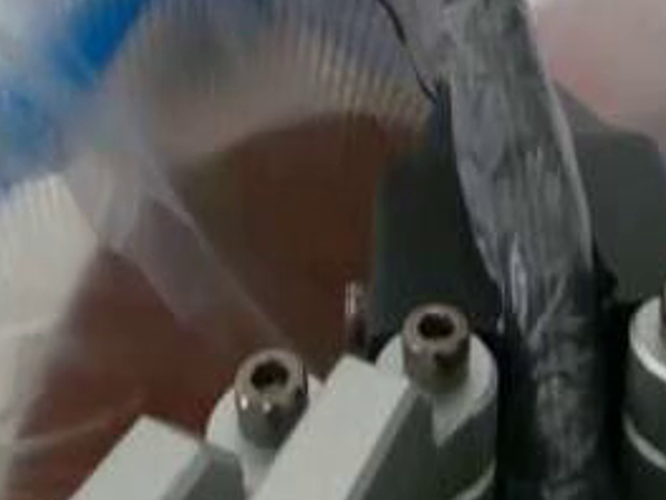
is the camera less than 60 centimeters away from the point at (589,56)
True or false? true
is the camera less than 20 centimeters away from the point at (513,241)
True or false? true
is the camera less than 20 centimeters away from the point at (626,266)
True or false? true
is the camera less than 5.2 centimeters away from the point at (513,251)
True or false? false
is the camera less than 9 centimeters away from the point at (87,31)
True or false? false
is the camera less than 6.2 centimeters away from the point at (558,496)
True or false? false
